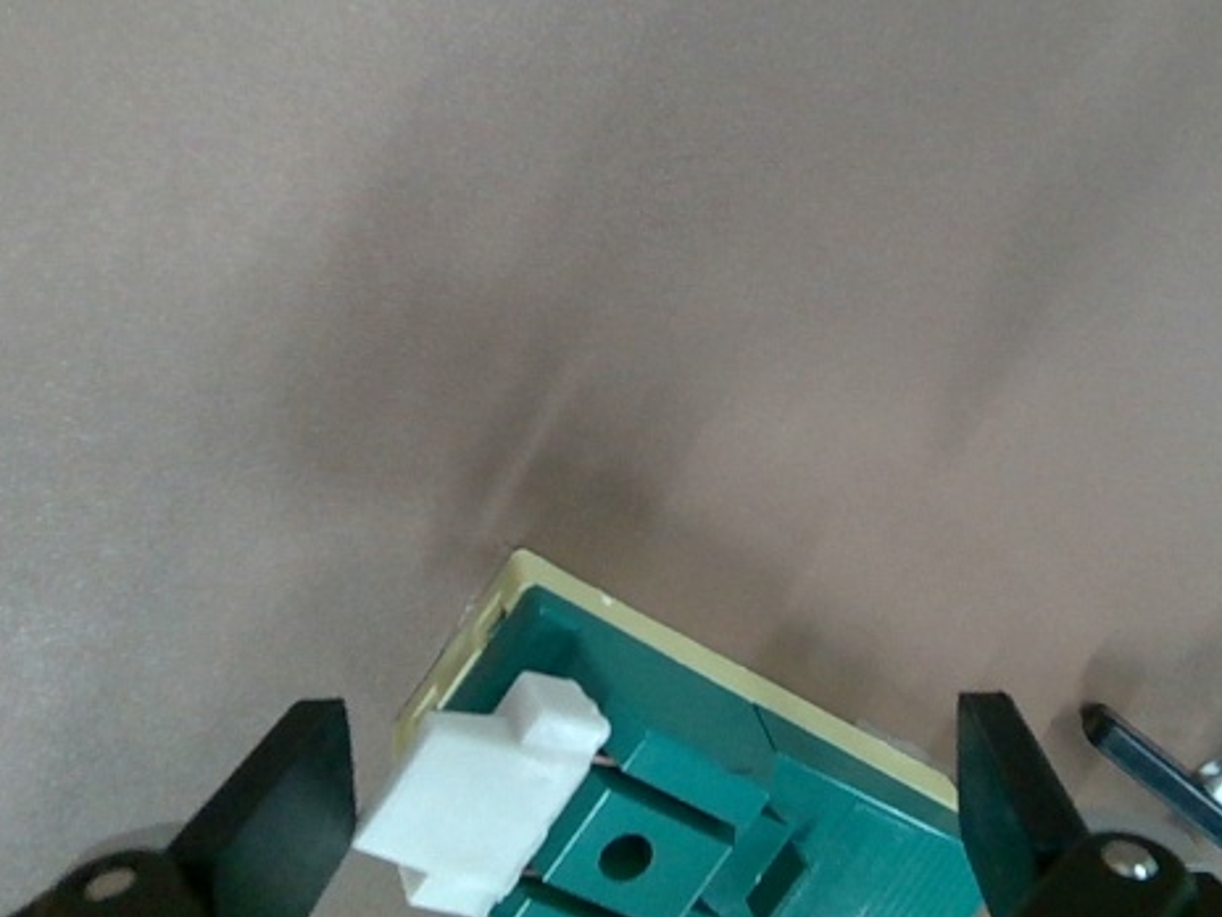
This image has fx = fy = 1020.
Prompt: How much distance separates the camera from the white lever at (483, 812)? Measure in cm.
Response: Approximately 15.0 cm.

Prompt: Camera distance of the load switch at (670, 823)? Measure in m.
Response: It's 0.162 m away.

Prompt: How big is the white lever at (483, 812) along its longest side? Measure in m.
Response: 0.038 m end to end.

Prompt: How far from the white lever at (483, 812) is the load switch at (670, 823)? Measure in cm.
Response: It's about 3.0 cm.

